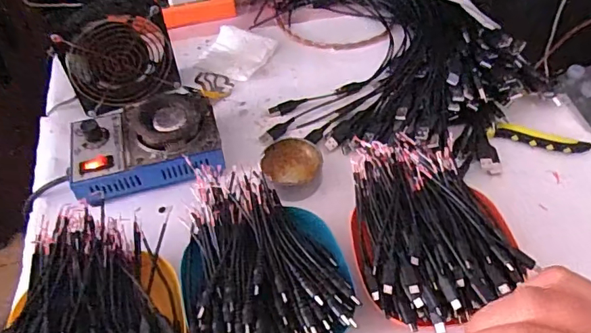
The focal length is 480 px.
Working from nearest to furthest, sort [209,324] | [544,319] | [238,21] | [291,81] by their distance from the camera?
1. [544,319]
2. [209,324]
3. [291,81]
4. [238,21]

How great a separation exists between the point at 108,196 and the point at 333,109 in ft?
0.88

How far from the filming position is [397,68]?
22.87 inches

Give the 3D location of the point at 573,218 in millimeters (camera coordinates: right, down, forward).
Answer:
(271, 51, 472)

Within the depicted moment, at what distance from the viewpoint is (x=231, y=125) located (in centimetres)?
56.5

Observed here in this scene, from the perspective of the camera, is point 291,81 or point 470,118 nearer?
point 470,118

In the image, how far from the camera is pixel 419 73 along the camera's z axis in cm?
55.9

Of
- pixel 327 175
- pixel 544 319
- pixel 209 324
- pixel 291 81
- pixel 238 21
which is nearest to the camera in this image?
pixel 544 319

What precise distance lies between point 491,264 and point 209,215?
23.7cm

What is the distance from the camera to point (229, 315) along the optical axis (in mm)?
366

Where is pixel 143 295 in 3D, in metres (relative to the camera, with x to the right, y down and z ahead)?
(-0.123, 0.104, 0.392)

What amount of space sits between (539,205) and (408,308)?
0.647 ft

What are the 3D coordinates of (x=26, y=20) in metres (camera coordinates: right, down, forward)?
(-0.377, -0.204, 0.680)

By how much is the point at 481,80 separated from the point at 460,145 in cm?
7.8

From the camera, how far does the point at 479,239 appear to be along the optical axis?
0.40 metres

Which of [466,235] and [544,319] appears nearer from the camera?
[544,319]

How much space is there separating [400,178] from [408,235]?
0.06 metres

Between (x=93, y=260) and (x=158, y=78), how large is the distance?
0.871 ft

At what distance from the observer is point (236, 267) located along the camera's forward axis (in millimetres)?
392

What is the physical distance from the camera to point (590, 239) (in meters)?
0.46

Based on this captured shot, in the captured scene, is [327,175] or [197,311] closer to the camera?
[197,311]

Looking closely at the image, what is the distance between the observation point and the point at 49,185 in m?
0.51

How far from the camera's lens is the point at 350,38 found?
0.67 meters
